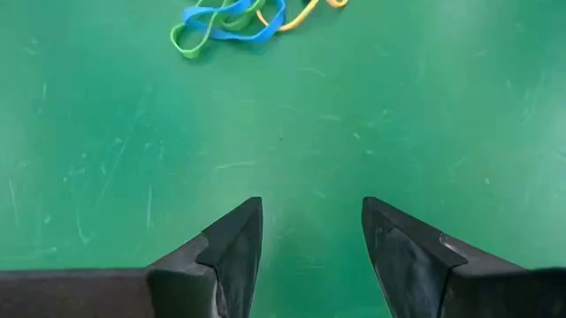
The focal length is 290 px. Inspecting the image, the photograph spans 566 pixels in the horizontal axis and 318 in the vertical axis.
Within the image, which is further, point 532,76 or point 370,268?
point 532,76

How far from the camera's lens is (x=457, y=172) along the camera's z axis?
0.479ft

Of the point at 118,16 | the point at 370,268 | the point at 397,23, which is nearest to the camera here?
the point at 370,268

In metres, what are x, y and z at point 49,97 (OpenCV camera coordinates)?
(-0.151, -0.041, 0.181)

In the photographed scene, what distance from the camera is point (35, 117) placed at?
0.581ft

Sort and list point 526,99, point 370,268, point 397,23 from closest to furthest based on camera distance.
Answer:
point 370,268 → point 526,99 → point 397,23

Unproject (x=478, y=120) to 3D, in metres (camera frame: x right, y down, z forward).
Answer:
(0.105, -0.022, 0.154)

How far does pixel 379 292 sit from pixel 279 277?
1.85 inches

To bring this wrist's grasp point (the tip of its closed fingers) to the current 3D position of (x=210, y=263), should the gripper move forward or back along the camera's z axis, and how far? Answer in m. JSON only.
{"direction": "back", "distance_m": 0.050}

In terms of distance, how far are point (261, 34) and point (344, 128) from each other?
7.7 cm

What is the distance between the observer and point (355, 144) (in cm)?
15.5

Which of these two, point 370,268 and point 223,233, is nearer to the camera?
point 223,233

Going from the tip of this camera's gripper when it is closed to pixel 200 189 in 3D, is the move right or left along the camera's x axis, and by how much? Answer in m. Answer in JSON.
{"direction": "left", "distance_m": 0.056}

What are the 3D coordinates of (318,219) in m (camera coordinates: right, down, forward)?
(0.017, 0.029, 0.144)

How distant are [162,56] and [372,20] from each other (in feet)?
0.450

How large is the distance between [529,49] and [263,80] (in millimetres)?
157

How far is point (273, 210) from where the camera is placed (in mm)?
147

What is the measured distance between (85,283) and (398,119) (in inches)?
6.13

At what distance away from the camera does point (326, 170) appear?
0.152 metres

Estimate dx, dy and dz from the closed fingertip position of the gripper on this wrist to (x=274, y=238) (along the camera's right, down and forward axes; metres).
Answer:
(-0.016, 0.019, 0.033)

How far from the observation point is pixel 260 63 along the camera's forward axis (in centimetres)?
17.7

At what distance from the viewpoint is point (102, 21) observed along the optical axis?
199 mm

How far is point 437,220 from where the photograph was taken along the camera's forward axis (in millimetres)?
139

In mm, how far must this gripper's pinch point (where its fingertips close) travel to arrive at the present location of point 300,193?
39

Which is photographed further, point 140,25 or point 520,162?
point 140,25

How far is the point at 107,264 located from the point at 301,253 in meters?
0.099

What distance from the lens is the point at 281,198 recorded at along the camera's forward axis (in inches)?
5.86
